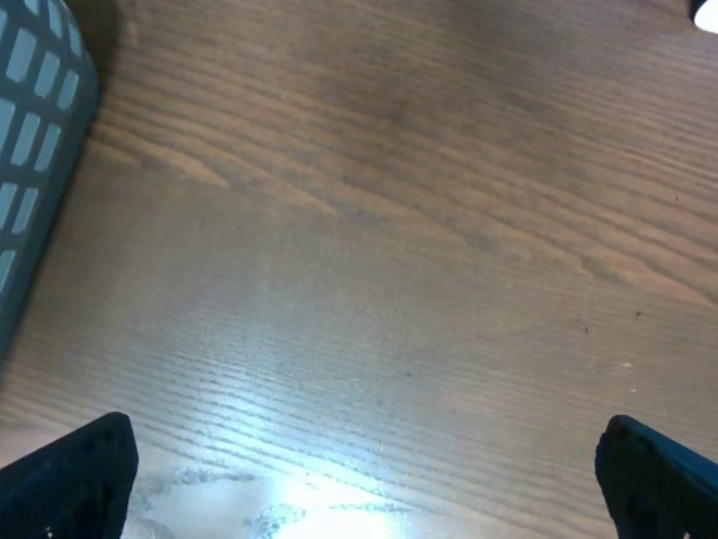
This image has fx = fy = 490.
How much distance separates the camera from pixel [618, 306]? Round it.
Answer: Approximately 33 cm.
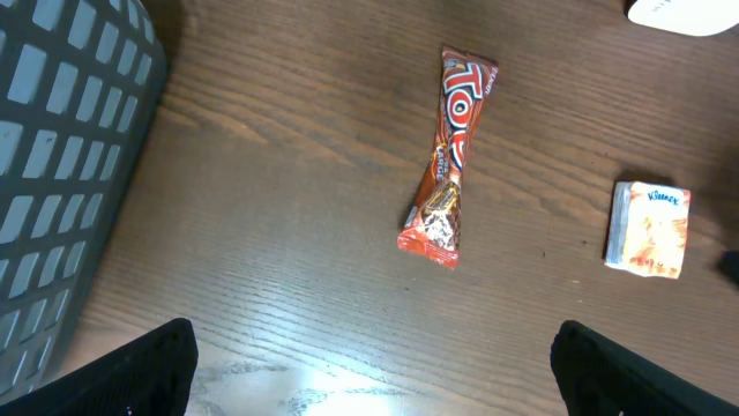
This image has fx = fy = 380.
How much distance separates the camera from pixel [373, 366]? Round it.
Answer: Approximately 33 cm.
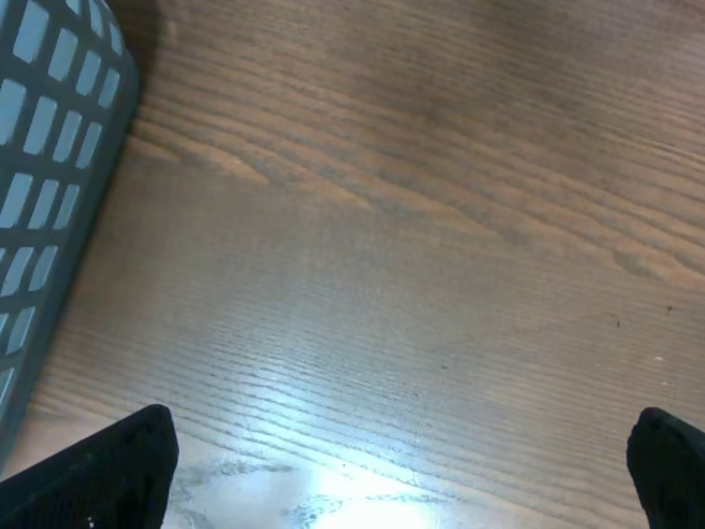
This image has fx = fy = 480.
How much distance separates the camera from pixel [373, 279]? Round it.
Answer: Approximately 32 cm.
